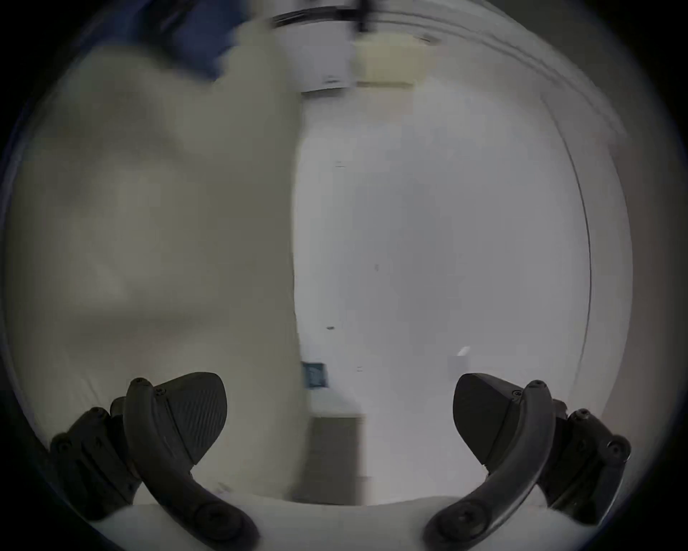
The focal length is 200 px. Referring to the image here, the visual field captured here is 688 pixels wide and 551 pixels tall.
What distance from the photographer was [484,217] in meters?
1.05

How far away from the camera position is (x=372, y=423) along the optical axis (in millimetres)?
1152

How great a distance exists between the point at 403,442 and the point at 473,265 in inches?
52.87

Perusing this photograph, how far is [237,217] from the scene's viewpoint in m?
0.62

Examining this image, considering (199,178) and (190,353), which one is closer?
(190,353)

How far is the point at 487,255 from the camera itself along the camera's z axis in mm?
1062

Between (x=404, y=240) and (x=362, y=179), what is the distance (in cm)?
43.6

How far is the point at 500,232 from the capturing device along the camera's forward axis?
1044 millimetres

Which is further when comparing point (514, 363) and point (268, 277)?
point (514, 363)

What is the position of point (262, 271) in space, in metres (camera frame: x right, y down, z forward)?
(-0.320, -0.019, 0.761)

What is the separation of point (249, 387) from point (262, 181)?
0.83 m

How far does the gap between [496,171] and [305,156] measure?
130.9cm

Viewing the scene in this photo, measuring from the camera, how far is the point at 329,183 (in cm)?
114.2

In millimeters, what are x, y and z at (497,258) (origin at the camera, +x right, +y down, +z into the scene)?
(974, -109, 1054)

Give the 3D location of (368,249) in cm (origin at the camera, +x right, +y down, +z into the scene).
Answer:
(13.9, -14.6, 113.0)

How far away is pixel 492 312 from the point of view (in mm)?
1068

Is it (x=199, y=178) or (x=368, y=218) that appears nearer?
(x=199, y=178)

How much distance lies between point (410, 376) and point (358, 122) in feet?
5.53

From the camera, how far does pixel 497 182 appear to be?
1029 millimetres

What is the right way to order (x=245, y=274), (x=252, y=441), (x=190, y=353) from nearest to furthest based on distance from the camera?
(x=190, y=353) < (x=252, y=441) < (x=245, y=274)

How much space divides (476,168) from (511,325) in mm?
1083

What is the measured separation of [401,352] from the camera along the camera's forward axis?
3.702 feet

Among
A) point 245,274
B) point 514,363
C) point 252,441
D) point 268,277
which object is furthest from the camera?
point 514,363
